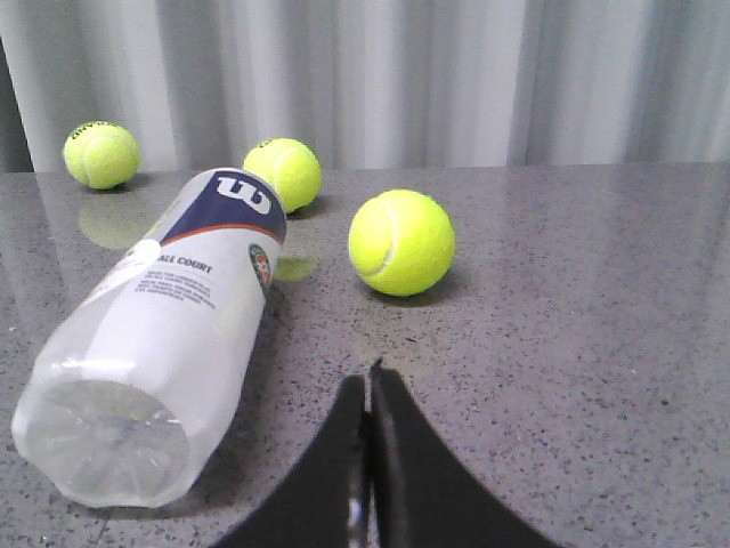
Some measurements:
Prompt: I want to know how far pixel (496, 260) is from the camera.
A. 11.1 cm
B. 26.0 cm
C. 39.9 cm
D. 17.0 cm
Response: C

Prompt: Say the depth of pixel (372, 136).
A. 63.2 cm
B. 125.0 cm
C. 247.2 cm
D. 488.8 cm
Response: A

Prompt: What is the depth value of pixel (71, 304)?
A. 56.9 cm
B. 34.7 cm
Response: B

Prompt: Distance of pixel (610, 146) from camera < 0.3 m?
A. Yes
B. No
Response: B

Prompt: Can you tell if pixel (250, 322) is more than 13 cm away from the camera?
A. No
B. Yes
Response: B

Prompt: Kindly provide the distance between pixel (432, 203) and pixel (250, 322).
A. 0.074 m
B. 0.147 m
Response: B

